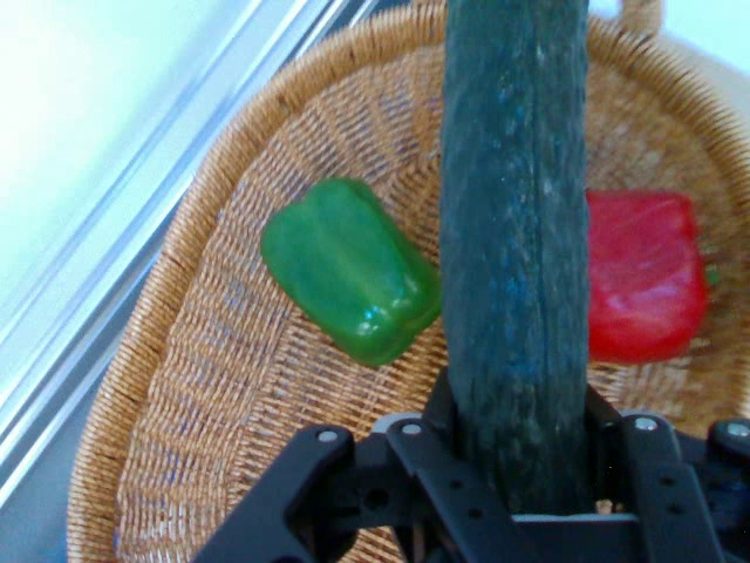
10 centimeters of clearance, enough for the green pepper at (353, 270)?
yes

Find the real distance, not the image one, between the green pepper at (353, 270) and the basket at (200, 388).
~11.0 centimeters

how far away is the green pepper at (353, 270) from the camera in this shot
~31.6 centimeters

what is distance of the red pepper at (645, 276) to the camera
~28.0 centimeters

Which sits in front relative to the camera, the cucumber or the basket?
the cucumber

